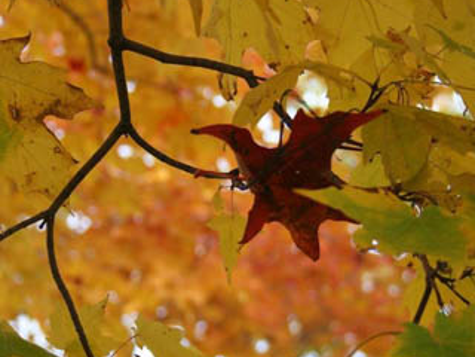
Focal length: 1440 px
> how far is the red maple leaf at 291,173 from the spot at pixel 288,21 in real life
136 mm
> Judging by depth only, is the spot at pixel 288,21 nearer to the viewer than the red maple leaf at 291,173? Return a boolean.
false
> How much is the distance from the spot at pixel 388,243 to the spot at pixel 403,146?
109 mm
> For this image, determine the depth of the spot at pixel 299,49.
748 mm
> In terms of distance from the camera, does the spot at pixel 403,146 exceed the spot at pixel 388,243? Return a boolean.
true
